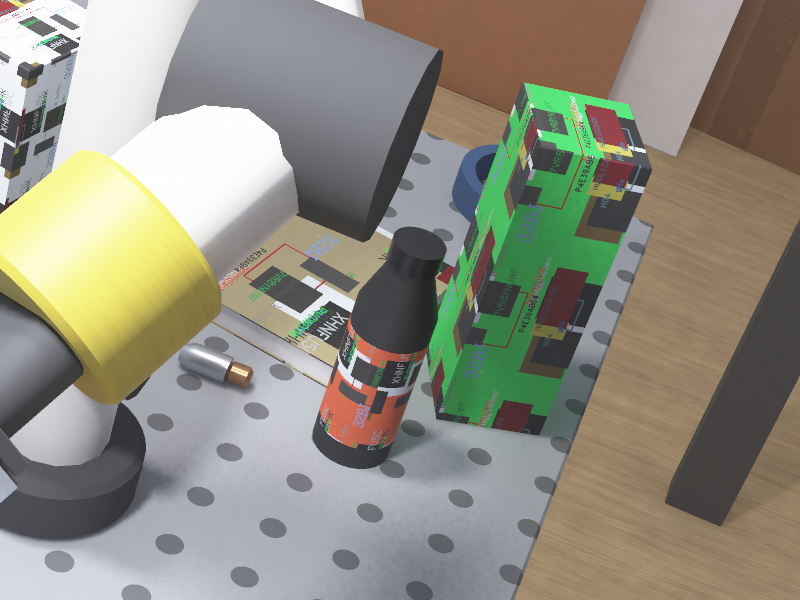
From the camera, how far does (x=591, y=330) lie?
4.008 feet

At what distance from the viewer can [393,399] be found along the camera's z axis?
101.4 cm

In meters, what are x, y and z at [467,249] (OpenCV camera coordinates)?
(0.041, -0.030, 1.094)

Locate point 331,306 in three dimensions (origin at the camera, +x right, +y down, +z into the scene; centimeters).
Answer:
(-4.3, 0.4, 113.1)

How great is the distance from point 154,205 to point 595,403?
7.165ft

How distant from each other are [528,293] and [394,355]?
99 mm

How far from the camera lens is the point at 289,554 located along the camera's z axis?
0.970 m

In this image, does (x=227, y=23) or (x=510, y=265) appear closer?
(x=227, y=23)

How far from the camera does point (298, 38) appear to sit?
617mm

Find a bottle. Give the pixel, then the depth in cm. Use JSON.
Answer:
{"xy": [381, 353], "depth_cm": 99.2}

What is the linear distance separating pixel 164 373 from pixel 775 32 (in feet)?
8.368

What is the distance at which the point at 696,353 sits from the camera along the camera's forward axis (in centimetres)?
292.1

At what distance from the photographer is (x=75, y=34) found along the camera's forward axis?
93.5 centimetres

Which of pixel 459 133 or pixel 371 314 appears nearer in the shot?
pixel 371 314

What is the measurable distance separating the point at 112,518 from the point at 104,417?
58mm

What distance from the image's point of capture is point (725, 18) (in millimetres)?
3270

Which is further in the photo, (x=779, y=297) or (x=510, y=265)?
(x=779, y=297)

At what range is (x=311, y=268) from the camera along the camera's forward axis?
3.800 ft
